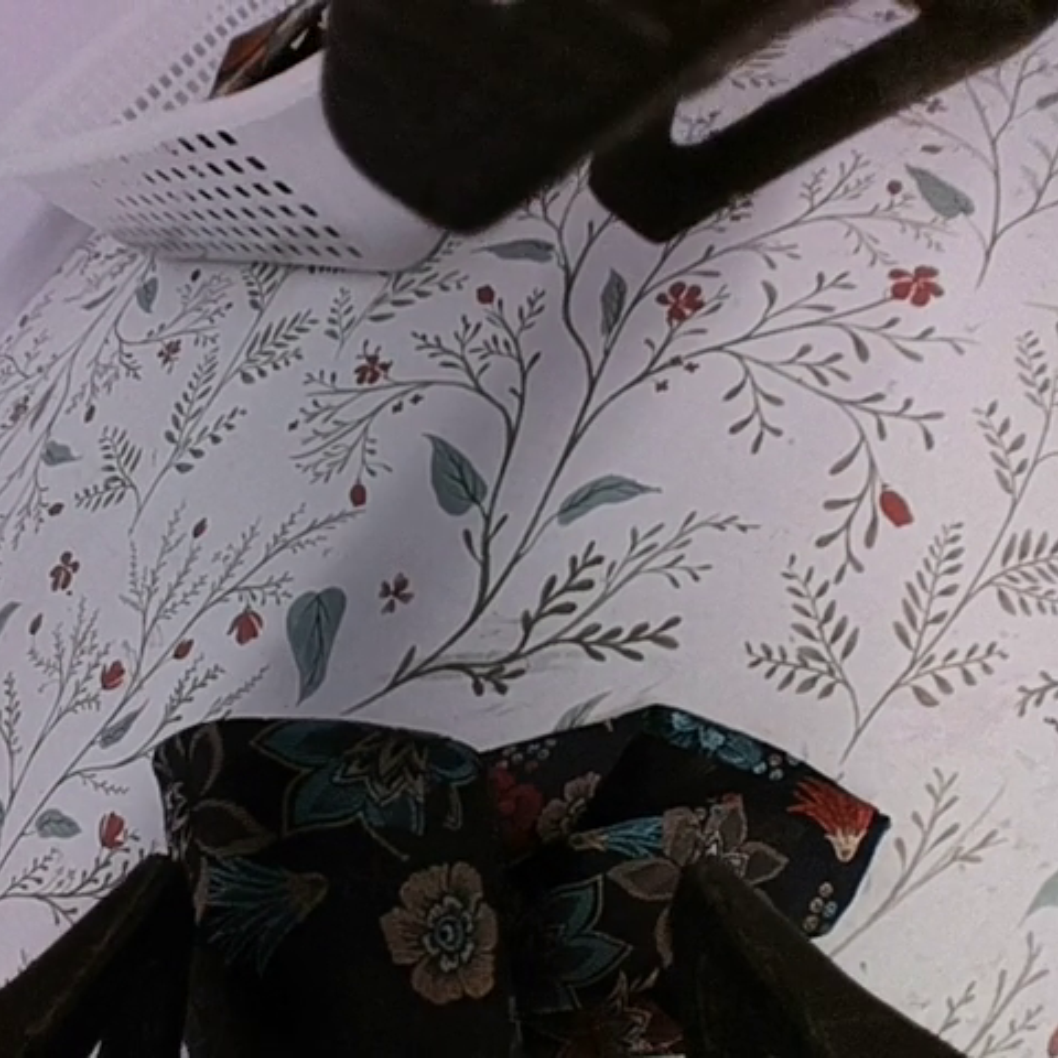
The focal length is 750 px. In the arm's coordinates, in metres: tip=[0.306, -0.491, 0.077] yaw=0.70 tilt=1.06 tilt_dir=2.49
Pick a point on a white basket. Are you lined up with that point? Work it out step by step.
White basket: pixel (232, 177)
Spot straight below the gripper: (446, 900)
Error right in the image ≈ -0.068 m
Error up in the image ≈ 0.208 m
Image right, in the arm's axes = (cos(yaw), sin(yaw)) = (cos(0.70), sin(0.70)) = (0.765, 0.644)
Image up, in the arm's axes = (-sin(yaw), cos(yaw)) = (-0.644, 0.765)
Move = error right * image right + error up * image up = -0.068 * (0.765, 0.644) + 0.208 * (-0.644, 0.765) = (-0.186, 0.115) m
New position = tip + move = (0.306, -0.491) + (-0.186, 0.115) = (0.120, -0.376) m
Distance to move = sqrt((-0.186)^2 + 0.115^2) = 0.219 m
Lined up (within 0.02 m)? 0.219 >= 0.02, so no
